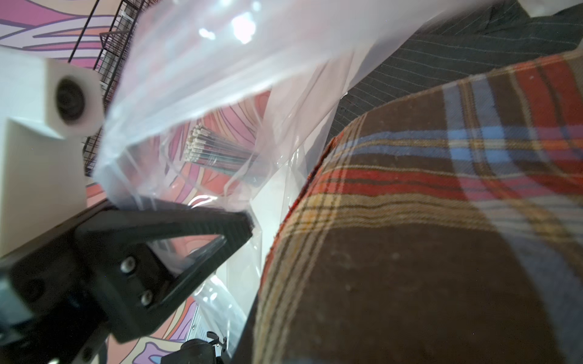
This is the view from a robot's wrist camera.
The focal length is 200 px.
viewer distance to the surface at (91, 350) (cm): 10.5
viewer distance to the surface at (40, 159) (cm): 9.1
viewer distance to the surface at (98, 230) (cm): 9.8
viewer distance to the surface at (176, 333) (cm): 56.9
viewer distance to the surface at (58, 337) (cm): 9.5
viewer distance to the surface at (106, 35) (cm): 43.8
